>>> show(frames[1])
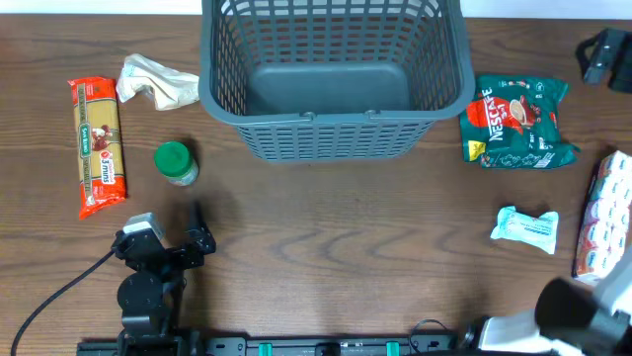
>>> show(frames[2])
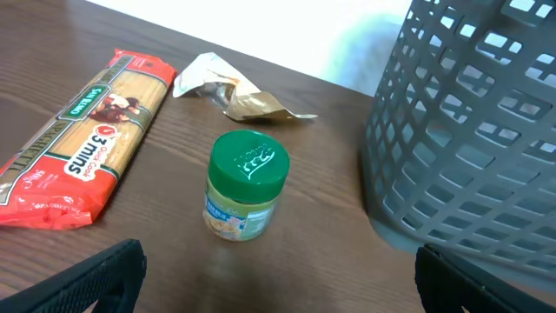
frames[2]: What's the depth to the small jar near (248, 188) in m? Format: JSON {"value_m": 0.211}
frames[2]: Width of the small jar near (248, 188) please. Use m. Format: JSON {"value_m": 0.059}
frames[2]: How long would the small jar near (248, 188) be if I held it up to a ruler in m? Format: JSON {"value_m": 0.102}
